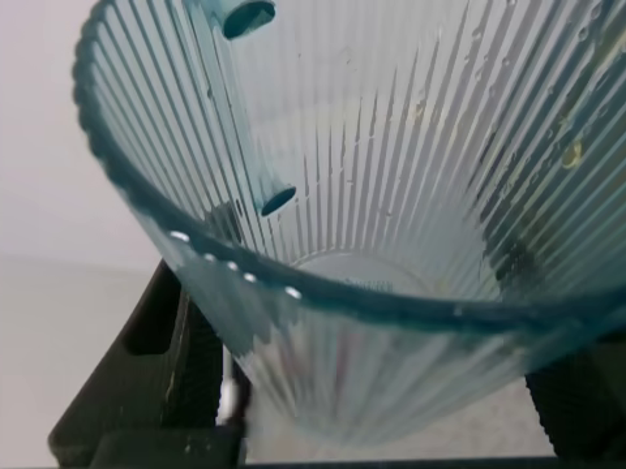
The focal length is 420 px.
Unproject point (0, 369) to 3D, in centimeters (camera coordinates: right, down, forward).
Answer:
(-31.3, 13.6, 43.1)

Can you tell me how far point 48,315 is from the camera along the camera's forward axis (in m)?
0.466

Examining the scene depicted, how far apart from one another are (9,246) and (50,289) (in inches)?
3.19

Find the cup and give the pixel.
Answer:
(374, 223)

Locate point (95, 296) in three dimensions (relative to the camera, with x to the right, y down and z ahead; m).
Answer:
(-0.244, 0.070, 0.482)

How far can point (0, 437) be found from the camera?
15.63 inches

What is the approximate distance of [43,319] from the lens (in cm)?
46.3

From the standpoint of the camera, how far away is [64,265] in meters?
0.504

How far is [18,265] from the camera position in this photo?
499 mm

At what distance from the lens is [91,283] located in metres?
0.491

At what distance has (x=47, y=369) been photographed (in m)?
0.432

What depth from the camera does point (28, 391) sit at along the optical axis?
1.378 ft
